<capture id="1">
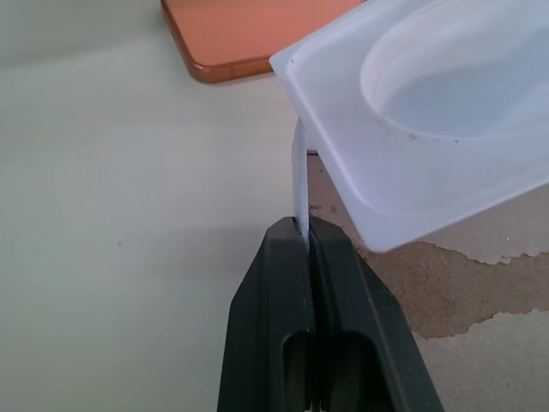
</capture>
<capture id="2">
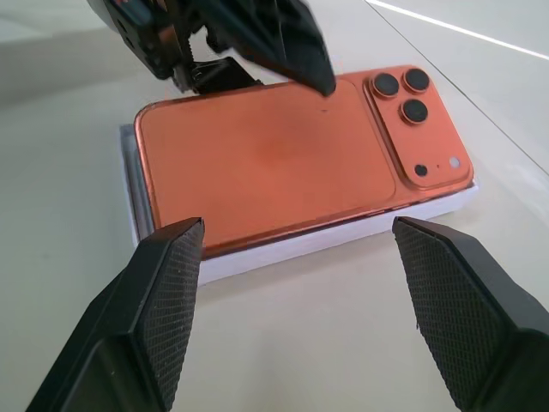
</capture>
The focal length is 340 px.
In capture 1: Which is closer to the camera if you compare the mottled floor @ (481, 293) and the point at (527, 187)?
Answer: The point at (527, 187) is nearer.
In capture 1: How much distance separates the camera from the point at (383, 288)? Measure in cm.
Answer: 6.6 centimeters or so.
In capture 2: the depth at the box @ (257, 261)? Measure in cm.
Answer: Roughly 15.9 centimeters.
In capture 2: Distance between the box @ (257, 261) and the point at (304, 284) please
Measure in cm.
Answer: Approximately 2.5 centimeters.
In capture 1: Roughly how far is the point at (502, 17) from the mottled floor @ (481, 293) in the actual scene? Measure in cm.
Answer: The distance is about 8.8 centimeters.
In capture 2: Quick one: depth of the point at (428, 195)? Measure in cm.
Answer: Somewhere near 17.2 centimeters.
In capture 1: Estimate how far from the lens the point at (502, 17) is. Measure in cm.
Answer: Maybe 10.7 centimeters.
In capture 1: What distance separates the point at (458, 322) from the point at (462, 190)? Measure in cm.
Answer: Just about 4.6 centimeters.
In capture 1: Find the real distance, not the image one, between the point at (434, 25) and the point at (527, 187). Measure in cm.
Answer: Straight line: 7.2 centimeters.
